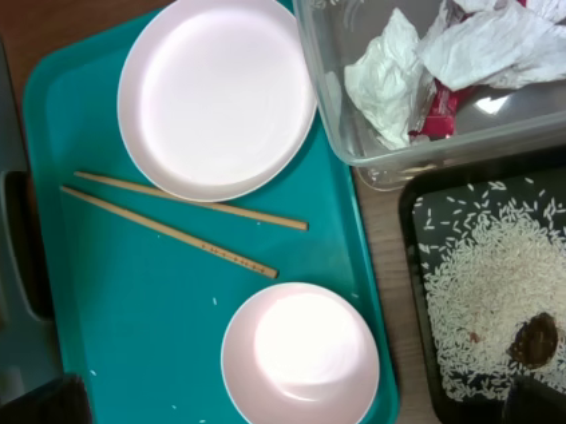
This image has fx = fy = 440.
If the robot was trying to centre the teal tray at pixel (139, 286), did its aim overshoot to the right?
yes

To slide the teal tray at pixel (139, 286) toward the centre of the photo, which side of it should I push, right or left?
left

